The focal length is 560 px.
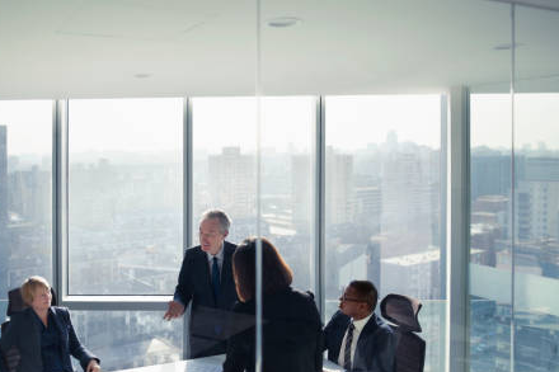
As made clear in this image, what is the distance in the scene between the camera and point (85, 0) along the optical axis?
2295mm

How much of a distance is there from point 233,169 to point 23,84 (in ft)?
5.09

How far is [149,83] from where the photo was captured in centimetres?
399

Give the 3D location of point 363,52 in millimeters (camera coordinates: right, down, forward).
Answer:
(428, -680, 2937)

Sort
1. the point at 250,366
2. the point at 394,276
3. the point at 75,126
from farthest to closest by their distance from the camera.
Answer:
1. the point at 75,126
2. the point at 394,276
3. the point at 250,366

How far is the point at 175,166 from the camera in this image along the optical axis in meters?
4.95

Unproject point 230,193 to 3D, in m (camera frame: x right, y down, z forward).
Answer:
(-0.25, 0.04, 2.80)

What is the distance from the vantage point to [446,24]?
2.91 m

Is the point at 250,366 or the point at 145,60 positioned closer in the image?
the point at 250,366

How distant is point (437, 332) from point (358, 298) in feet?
1.94

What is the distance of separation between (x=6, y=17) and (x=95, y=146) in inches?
95.0

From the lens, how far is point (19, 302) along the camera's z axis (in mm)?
2660

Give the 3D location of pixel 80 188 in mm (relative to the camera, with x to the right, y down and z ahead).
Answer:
(-1798, 22, 5007)

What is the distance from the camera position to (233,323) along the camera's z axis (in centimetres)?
272

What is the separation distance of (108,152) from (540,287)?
3.43 metres

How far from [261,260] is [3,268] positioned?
1.11m

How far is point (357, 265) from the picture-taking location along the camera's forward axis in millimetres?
2806

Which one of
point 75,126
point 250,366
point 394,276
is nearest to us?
point 250,366

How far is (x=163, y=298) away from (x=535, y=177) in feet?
9.67

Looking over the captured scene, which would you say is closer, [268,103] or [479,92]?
[268,103]

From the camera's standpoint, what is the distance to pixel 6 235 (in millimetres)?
2430

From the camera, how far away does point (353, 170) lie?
2.93 metres

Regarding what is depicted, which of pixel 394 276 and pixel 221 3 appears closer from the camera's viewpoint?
pixel 221 3
